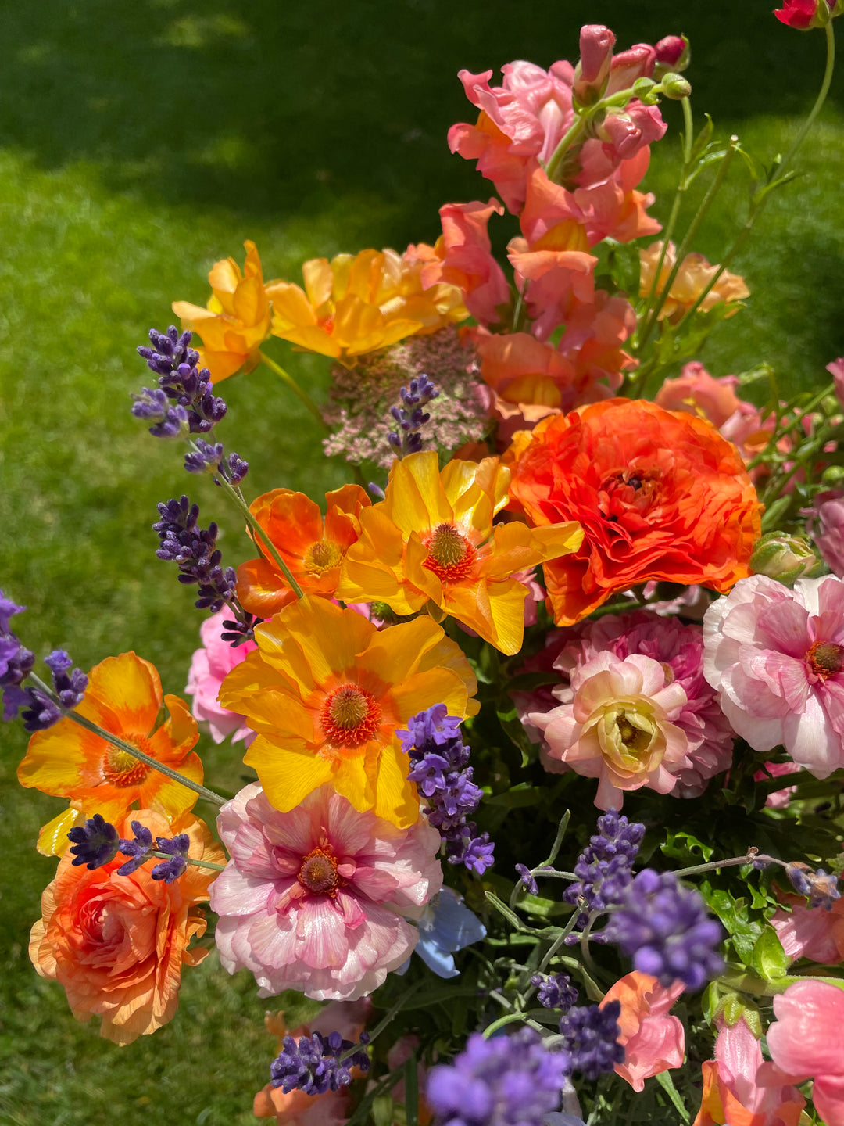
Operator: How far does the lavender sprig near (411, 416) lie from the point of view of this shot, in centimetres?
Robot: 33.2 centimetres
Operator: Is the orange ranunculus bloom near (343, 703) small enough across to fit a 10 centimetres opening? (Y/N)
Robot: Y
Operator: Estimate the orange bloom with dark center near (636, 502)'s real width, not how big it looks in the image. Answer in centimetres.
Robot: 7.2 centimetres
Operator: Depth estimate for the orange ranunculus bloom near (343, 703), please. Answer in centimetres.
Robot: 30.4 centimetres
